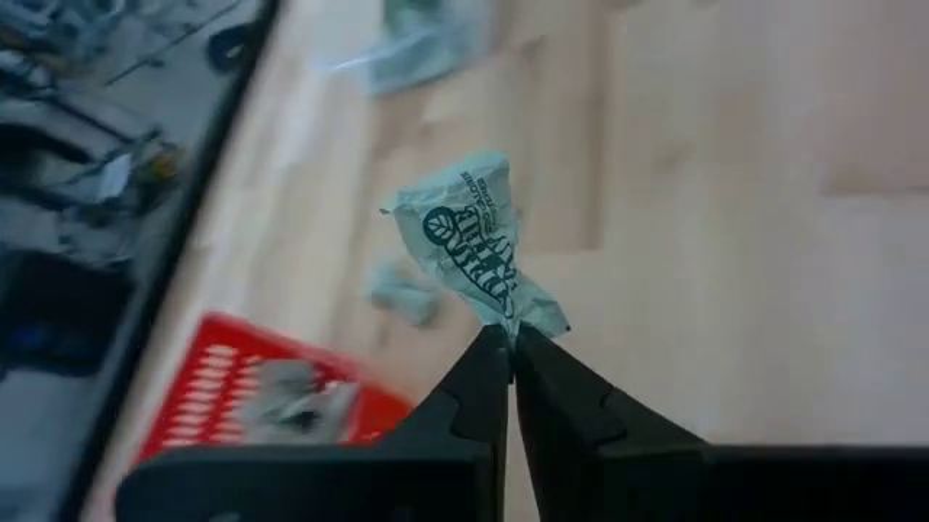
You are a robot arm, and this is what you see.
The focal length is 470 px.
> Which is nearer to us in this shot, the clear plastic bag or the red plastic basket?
The red plastic basket
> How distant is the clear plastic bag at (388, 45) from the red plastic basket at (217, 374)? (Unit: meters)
0.256 m
